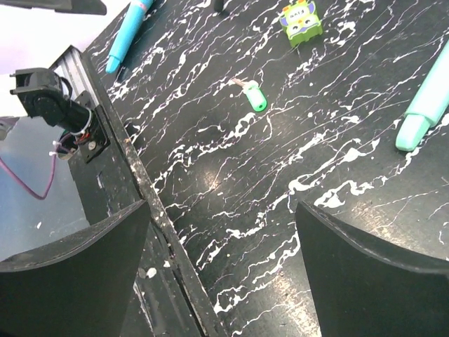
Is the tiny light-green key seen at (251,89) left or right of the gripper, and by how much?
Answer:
Right 4.2 cm
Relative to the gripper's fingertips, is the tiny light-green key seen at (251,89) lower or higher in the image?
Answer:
Higher
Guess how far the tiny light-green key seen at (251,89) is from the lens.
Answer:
42.9 cm
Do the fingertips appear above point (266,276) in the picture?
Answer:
Yes
